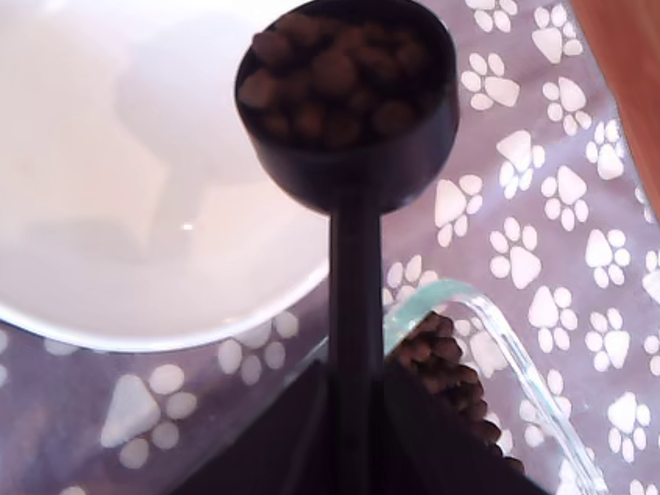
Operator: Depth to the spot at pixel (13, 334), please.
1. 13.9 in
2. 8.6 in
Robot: 2
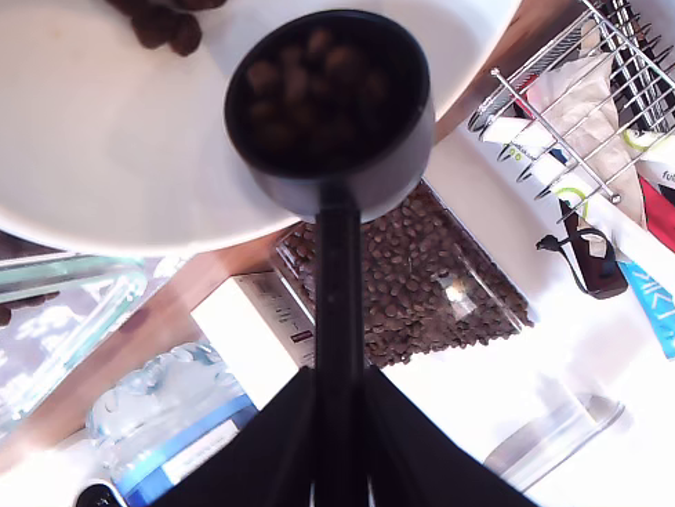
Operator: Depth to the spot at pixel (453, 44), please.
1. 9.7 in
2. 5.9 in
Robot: 2
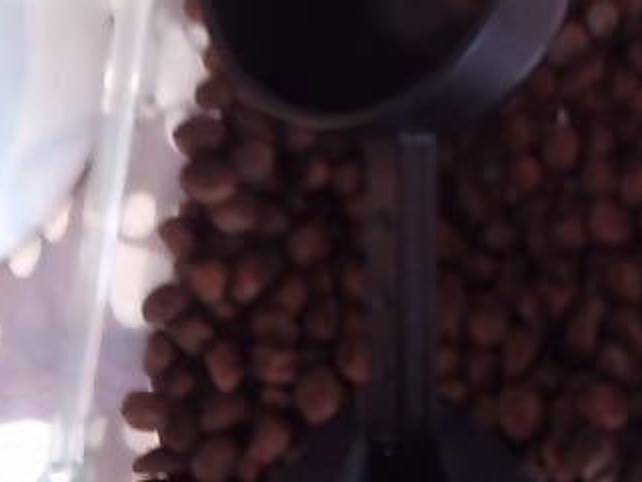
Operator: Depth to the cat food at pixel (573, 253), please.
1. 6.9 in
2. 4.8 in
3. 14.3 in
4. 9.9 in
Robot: 1
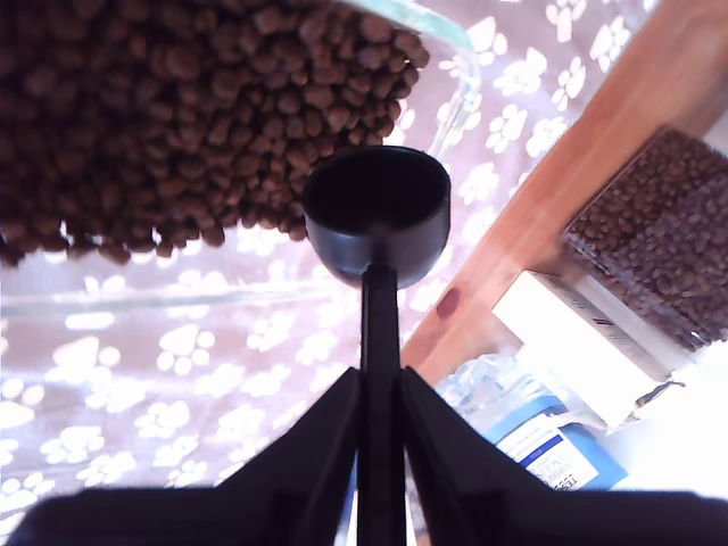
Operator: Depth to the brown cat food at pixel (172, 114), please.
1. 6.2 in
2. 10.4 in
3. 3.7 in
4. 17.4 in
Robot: 1
